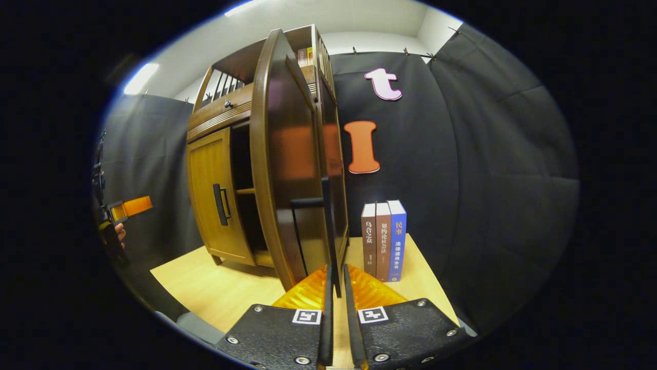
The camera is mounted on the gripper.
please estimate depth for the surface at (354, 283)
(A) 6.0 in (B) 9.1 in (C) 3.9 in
(C) 3.9 in
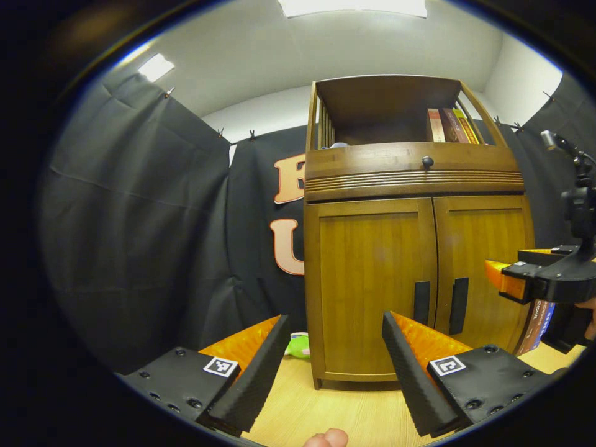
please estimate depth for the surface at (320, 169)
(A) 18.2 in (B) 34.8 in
(A) 18.2 in
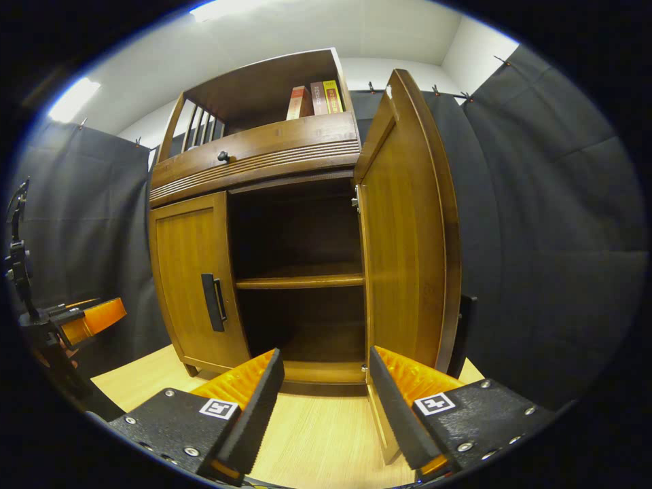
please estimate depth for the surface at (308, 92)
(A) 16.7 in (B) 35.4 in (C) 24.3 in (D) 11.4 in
(C) 24.3 in
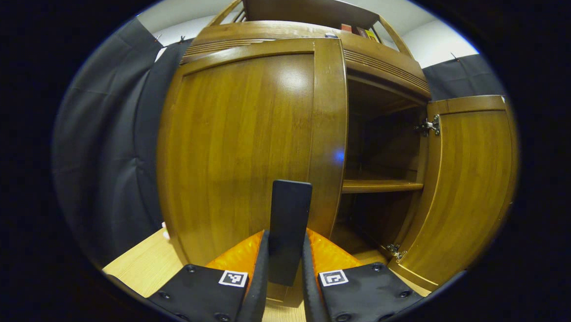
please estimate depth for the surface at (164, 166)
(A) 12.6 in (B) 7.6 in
(B) 7.6 in
